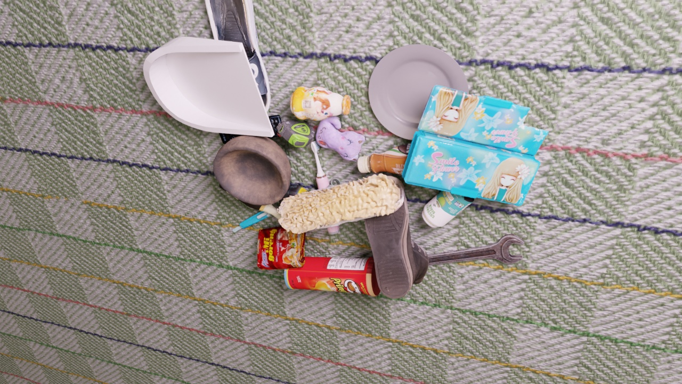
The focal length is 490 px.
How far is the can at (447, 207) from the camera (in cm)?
94.8
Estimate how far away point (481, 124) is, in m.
0.827
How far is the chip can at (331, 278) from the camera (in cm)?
112.2
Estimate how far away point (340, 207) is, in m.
0.947
